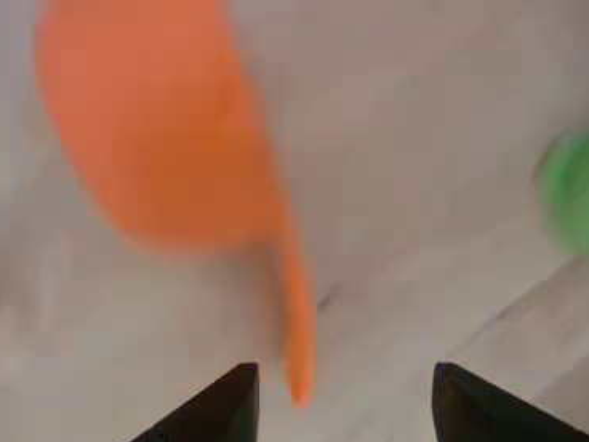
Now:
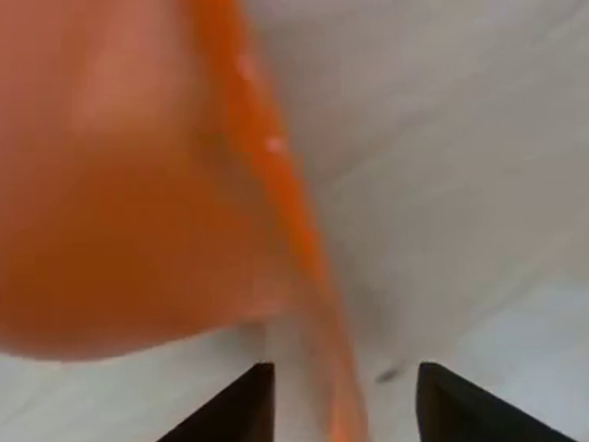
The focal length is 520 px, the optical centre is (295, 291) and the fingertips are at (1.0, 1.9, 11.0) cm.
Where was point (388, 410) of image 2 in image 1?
[327, 327]
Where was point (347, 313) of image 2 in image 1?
[302, 258]
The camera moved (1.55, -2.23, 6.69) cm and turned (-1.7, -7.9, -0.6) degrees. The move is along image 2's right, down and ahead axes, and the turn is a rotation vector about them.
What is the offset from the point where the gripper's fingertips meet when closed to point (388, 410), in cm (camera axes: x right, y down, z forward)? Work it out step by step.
Same point in image 1: (327, 327)
Lens distortion: small
Without the rotation = (327, 327) rotated by (1.7, 7.9, 0.6) degrees = (400, 313)
Disparity in y = 313 - 410 = -97 px
Pixels from centre = 313 - 291 = 22 px
Depth = (focal length * move down - pixels from centre * move ahead) / disparity = (520 * (-2.23) - 22 * 6.69) / (-97) = (-1159.6 - 147.18) / (-97) = -1306.78 / (-97) = 13.5 cm
Right of the camera = (x - centre x) * depth / focal length = (388 - 295) * 13.5 / 520 = 2.4 cm
Down from the camera = (y - centre y) * depth / focal length = (410 - 291) * 13.5 / 520 = 3.1 cm
From the fingertips = (right, down, depth) - fingertips = (2.4, 3.1, 13.5) - (1.0, 1.9, 11.0) = (1.4, 1.2, 2.5) cm
Is that point where the fingertips would close? no
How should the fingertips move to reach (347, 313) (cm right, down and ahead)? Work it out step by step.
Same point in image 1: (302, 258)
Lens distortion: small
Without the rotation = (302, 258) rotated by (1.7, 7.9, 0.6) degrees = (375, 242)
Disparity in y = 242 - 313 = -71 px
Pixels from centre = 242 - 291 = -49 px
Depth = (focal length * move down - pixels from centre * move ahead) / disparity = (520 * (-2.23) - (-49) * 6.69) / (-71) = (-1159.6 - (-327.81)) / (-71) = -831.79 / (-71) = 11.7 cm
Right of the camera = (x - centre x) * depth / focal length = (347 - 295) * 11.7 / 520 = 1.2 cm
Down from the camera = (y - centre y) * depth / focal length = (313 - 291) * 11.7 / 520 = 0.5 cm
From the fingertips = (right, down, depth) - fingertips = (1.2, 0.5, 11.7) - (1.0, 1.9, 11.0) = (0.2, -1.4, 0.7) cm
Is that point where the fingertips would close? maybe
